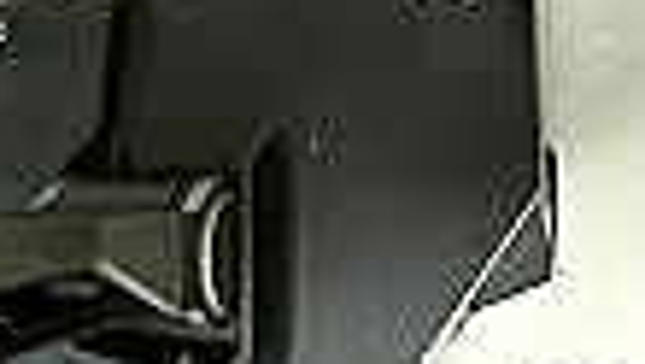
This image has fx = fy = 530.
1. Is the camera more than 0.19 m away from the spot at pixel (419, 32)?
yes
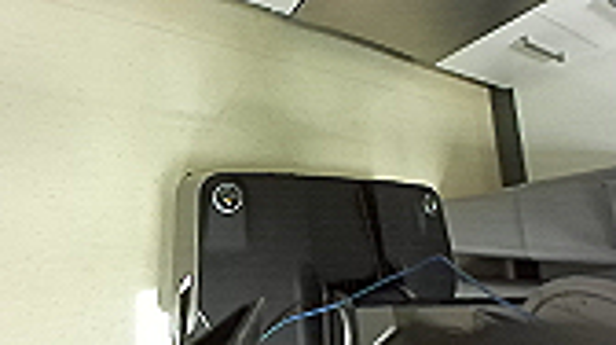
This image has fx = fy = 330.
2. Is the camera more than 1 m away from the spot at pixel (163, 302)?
no
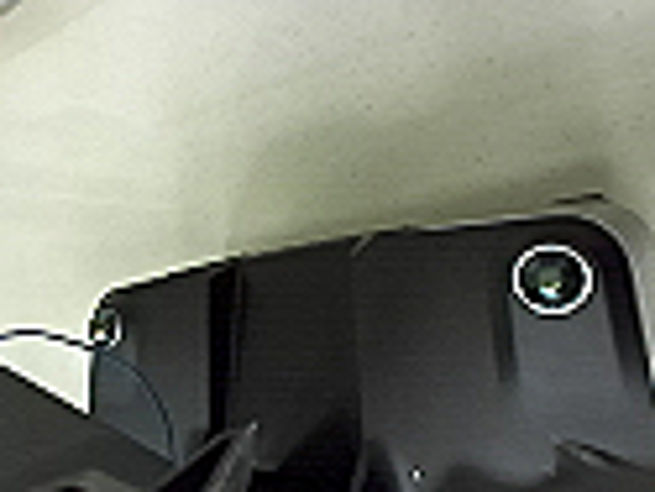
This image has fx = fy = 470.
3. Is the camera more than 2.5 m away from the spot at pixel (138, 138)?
no
